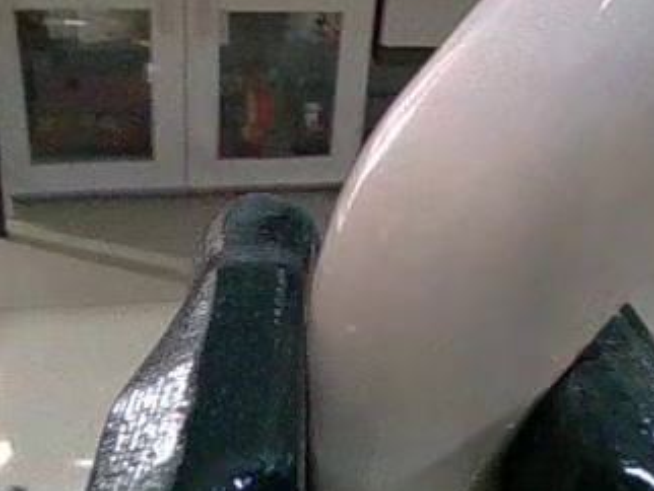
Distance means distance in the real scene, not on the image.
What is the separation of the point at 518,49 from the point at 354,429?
33 mm

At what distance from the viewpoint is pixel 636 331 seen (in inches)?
2.75

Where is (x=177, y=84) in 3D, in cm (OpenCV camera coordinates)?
(-23.7, -25.7, 128.5)

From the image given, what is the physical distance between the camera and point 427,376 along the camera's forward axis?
65 millimetres

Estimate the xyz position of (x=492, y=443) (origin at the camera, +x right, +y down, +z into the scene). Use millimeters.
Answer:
(13, 16, 68)

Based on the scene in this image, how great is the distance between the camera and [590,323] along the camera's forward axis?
63 millimetres

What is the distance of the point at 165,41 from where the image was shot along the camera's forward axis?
4.082ft

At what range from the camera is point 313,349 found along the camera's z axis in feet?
0.228

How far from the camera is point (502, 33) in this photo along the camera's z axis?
2.33 inches

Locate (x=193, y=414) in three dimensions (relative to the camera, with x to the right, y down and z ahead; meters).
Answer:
(-0.009, 0.012, 0.058)

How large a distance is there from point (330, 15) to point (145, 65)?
298 mm

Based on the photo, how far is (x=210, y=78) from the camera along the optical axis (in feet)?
4.227

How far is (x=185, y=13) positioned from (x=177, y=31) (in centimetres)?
3.2

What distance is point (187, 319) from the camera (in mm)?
72

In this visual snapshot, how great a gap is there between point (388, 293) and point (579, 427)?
16 mm

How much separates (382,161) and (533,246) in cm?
1.4

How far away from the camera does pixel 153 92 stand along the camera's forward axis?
128.5 centimetres

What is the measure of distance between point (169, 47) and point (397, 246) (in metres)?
1.252
